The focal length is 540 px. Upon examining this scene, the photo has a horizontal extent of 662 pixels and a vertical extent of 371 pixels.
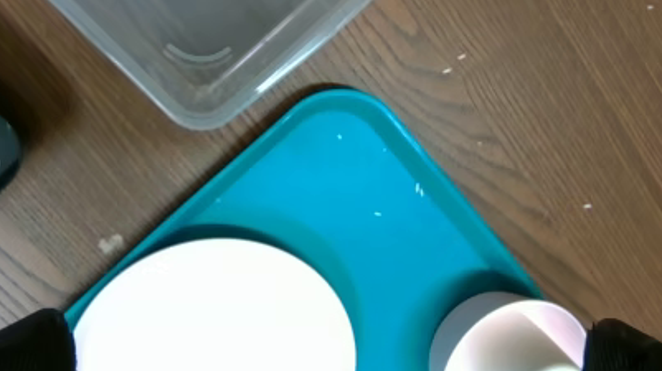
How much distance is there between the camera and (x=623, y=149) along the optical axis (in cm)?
42.3

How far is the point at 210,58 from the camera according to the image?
33.3cm

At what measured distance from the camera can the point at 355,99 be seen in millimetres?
348

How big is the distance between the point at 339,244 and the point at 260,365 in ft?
0.32

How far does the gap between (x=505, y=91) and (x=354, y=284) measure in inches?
7.02

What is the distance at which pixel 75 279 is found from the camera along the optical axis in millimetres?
344

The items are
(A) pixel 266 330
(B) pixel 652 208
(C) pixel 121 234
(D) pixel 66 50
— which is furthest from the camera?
(B) pixel 652 208

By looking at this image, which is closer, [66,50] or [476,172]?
[66,50]

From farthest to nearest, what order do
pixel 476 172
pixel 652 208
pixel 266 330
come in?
pixel 652 208, pixel 476 172, pixel 266 330

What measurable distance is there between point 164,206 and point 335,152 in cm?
11.8

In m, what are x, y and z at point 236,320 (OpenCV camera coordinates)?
(-0.063, 0.090, 0.366)

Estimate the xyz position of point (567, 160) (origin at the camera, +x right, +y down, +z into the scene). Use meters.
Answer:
(0.182, -0.019, 0.413)

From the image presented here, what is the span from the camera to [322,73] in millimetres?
354

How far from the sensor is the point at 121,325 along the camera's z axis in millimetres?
347

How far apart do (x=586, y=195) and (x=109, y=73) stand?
0.36 metres

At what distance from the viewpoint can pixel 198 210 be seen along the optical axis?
0.35 meters

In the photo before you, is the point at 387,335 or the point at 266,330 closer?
the point at 266,330

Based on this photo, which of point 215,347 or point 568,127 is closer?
point 215,347

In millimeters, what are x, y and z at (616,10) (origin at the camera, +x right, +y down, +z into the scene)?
(217, -133, 396)

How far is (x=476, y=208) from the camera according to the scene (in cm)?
40.2

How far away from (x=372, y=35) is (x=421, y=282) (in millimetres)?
182

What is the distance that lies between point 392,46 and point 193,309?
22.0 cm

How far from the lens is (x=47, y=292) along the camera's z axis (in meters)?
0.34
